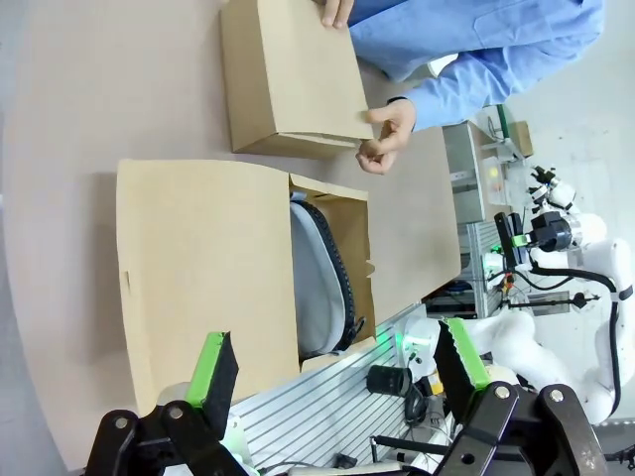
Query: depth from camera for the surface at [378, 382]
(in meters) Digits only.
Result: 0.908
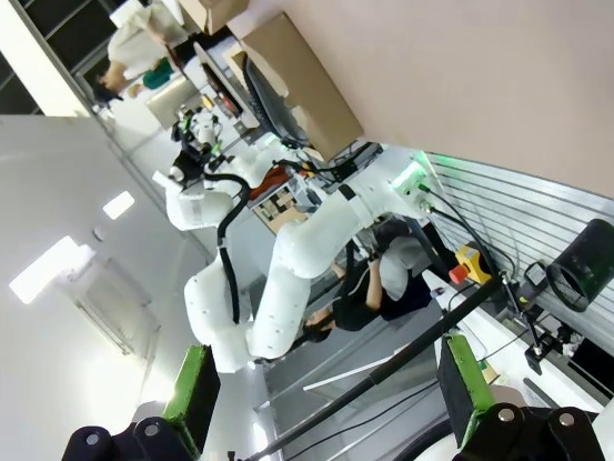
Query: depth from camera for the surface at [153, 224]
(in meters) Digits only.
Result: 5.295
